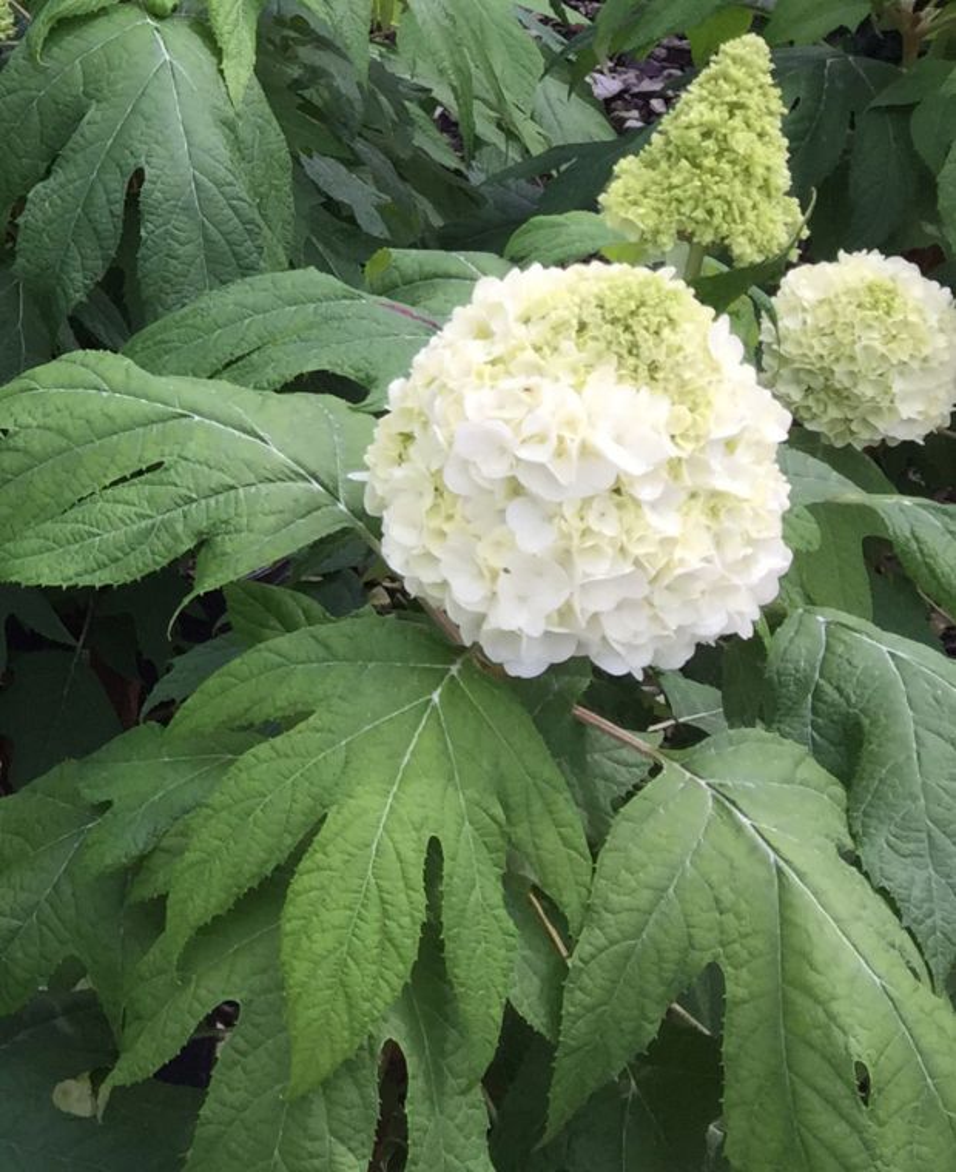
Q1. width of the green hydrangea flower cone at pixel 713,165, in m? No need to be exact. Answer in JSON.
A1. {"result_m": 0.10}

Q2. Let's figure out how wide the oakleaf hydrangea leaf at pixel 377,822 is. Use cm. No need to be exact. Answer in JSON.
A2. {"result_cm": 17}

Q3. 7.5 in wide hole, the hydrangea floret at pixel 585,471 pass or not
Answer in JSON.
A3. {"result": true}

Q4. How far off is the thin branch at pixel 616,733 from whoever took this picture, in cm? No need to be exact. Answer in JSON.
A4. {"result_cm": 85}

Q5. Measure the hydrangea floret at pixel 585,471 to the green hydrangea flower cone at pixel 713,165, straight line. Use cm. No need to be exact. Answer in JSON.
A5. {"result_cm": 19}

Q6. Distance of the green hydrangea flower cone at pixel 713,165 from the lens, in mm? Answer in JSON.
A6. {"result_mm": 872}

